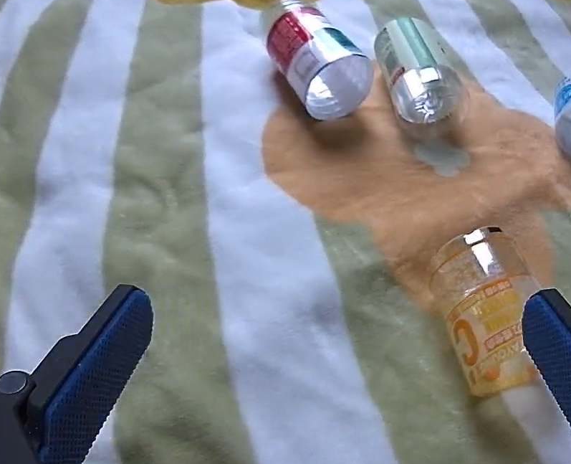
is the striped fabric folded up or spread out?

spread out

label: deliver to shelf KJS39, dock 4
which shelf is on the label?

KJS39

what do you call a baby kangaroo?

a joey

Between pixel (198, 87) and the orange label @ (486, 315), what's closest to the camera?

orange label @ (486, 315)

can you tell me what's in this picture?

a few clear plastic bottles with colourful labels are lying on a green and white striped blanket with a brown flower shape, with dark gripper fingers at the edges.

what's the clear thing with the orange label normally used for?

holding a drink

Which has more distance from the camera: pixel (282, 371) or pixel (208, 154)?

pixel (208, 154)

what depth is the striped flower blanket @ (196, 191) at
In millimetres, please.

304

